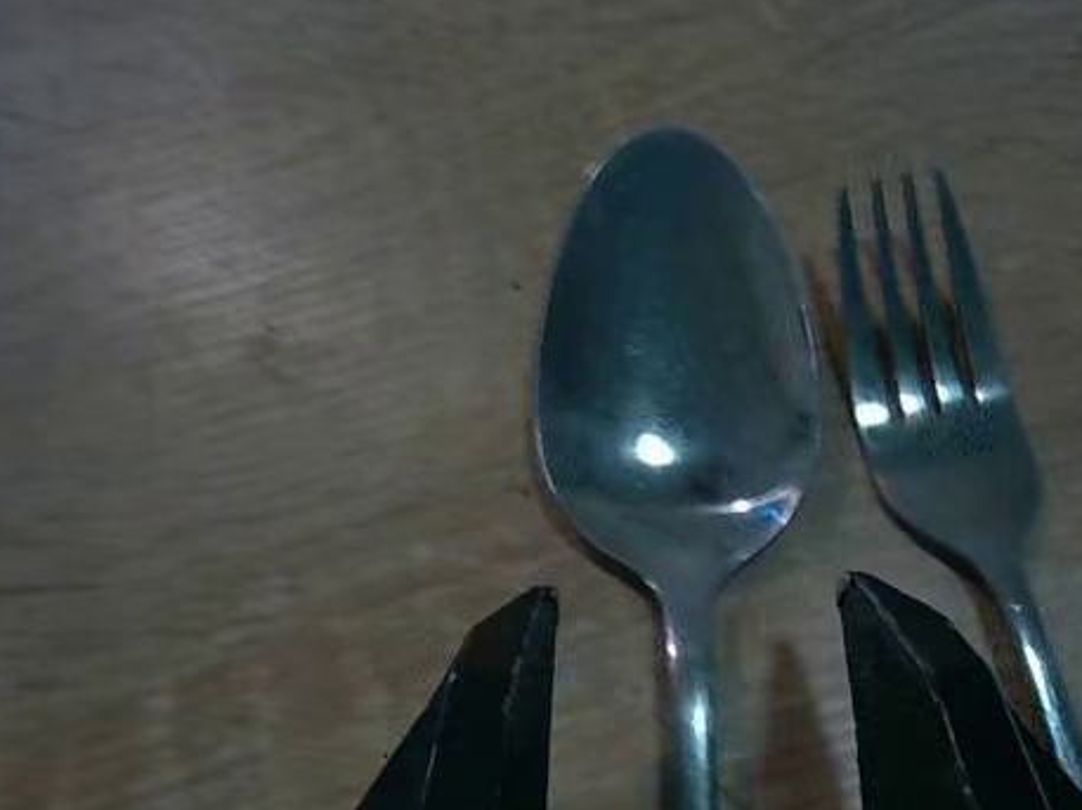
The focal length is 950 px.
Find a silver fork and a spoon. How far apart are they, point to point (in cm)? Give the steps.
Silver fork: at (941, 435), depth ≈ 13.0 cm
Spoon: at (679, 364), depth ≈ 12.5 cm
Difference in the image plane ≈ 3.7 cm
Depth difference = 13.0 − 12.5 = 0.5 cm
Total distance = √(difference in the image plane² + depth difference²) = √(3.7² + 0.5²) = 3.7 cm
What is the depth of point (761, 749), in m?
0.118
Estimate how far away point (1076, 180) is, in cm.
14.8
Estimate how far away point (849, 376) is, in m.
0.136
